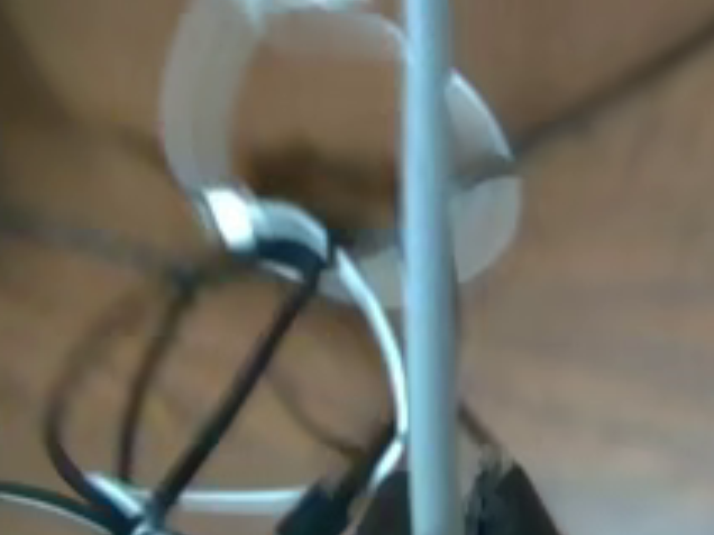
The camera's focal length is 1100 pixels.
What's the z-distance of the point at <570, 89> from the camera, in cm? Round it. approx. 30 cm
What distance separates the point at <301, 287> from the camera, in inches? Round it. approx. 14 in
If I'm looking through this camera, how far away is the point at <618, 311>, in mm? approx. 297 mm
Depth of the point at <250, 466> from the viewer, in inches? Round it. approx. 14 in
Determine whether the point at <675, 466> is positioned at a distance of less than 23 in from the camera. yes
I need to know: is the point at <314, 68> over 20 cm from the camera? yes
